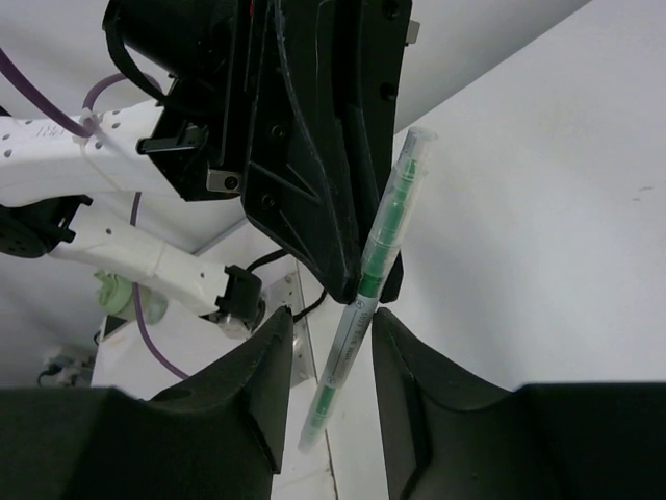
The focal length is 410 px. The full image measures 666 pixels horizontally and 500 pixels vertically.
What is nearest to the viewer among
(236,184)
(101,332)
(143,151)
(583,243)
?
(236,184)

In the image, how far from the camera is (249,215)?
176mm

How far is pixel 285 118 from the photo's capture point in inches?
6.73

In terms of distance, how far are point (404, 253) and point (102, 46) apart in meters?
0.574

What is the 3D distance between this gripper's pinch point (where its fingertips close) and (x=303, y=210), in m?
0.042

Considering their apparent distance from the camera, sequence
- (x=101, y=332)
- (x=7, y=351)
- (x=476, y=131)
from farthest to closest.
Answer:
(x=7, y=351) → (x=101, y=332) → (x=476, y=131)

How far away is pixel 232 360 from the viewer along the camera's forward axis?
0.095 metres

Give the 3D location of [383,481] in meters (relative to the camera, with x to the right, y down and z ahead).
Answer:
(0.050, 0.263, 0.473)

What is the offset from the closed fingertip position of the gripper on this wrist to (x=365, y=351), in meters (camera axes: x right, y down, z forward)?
(0.038, 0.113, 0.423)

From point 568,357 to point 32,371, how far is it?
1469 millimetres

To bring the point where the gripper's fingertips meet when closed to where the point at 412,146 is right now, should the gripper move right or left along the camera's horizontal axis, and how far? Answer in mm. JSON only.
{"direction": "right", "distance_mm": 21}

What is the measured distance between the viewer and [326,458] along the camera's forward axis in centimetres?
52.4

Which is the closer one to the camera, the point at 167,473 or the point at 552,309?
the point at 167,473

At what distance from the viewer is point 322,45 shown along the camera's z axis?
15.0 centimetres

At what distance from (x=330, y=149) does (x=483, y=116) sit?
23.44 inches

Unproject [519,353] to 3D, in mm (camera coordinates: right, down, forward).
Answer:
(201, 110, 456)

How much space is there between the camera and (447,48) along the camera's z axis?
0.752 meters

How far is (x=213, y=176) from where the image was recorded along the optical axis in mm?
185

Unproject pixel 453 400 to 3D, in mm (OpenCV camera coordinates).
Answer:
(18, 24, 66)

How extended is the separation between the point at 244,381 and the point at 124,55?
0.757 feet

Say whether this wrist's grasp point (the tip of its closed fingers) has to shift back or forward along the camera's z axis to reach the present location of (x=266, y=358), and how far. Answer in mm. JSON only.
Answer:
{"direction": "back", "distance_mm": 54}

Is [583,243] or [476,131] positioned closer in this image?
[583,243]

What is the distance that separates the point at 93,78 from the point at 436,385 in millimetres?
793

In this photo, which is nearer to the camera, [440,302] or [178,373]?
[440,302]

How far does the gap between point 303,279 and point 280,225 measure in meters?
0.536

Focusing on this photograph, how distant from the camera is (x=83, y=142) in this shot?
0.310 meters

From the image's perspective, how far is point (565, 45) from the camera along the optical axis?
0.631 metres
